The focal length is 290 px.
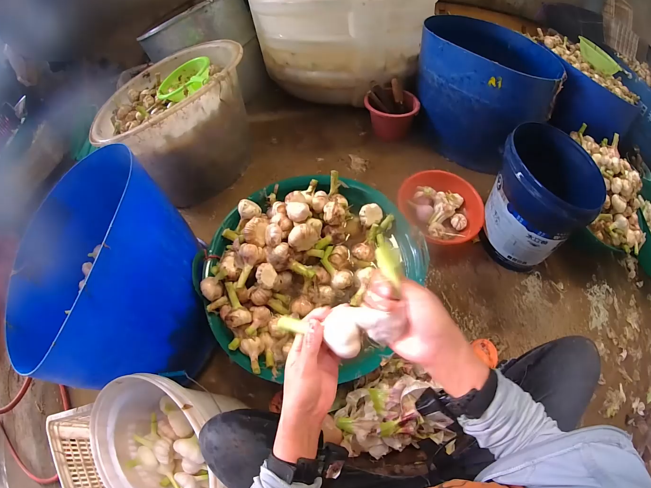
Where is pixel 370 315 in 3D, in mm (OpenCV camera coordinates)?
(46, 73, 290)

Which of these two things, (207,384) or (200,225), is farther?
(200,225)

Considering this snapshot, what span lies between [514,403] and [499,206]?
1.966 feet

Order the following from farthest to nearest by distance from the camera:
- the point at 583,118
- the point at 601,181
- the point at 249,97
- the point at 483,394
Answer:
1. the point at 249,97
2. the point at 583,118
3. the point at 601,181
4. the point at 483,394

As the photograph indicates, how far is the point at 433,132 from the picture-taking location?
1.033 m

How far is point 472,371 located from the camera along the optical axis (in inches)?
10.08

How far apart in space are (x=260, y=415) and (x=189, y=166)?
2.734ft

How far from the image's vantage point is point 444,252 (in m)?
0.866

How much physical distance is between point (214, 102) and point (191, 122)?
9.7 centimetres

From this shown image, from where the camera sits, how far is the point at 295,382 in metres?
0.280

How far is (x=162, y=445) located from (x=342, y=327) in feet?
1.643

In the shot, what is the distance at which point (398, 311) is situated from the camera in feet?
0.909

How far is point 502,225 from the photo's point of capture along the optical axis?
0.697 meters

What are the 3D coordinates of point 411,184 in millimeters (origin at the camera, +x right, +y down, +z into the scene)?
(274, -192, 890)

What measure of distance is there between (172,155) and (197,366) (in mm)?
647

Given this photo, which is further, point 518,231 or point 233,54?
point 233,54

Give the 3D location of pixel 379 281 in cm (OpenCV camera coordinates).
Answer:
(5.4, 3.7, 28.3)

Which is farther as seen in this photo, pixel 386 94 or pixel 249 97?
pixel 249 97

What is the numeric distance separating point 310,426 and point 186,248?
507 mm

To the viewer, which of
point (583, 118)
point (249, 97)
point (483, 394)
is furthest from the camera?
point (249, 97)

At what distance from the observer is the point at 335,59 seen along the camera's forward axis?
0.935 meters

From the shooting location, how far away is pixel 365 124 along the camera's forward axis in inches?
46.29

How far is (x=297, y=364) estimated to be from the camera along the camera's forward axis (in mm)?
290
